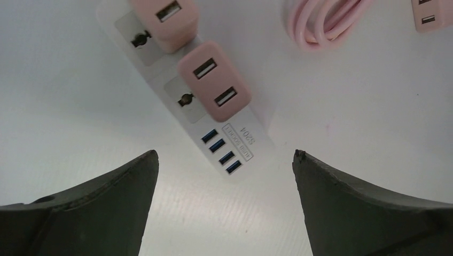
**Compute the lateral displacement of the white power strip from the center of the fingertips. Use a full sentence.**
The left/right displacement of the white power strip relative to the tool tip is 0.7 centimetres right.

